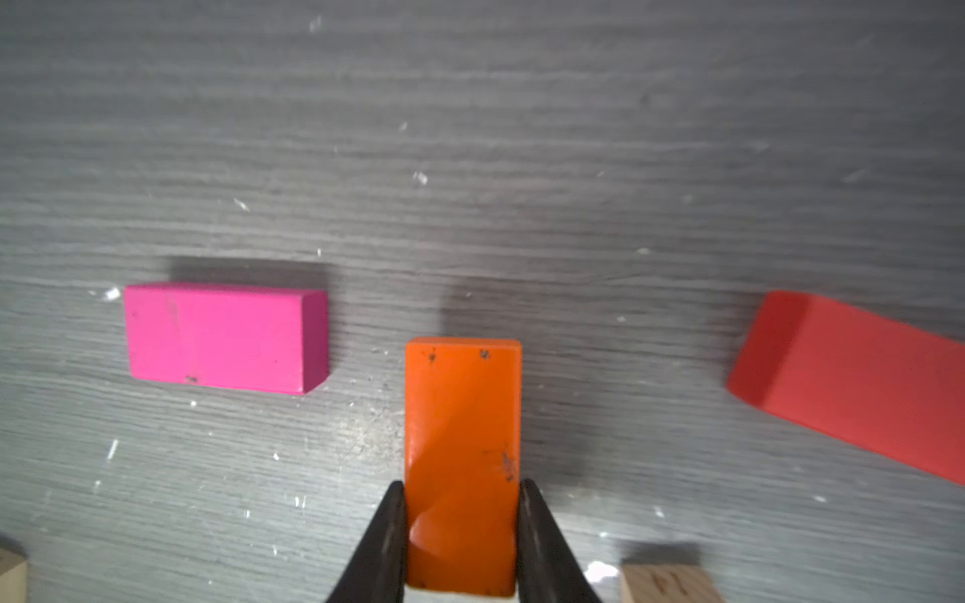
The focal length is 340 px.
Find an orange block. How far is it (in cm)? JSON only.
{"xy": [464, 375], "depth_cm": 7.9}
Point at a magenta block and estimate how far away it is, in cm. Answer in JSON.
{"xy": [219, 335], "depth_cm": 10.1}
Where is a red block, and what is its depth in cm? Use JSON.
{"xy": [839, 369], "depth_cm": 8.2}
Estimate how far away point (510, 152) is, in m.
0.099
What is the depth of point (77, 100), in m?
0.115
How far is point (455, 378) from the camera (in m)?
0.079
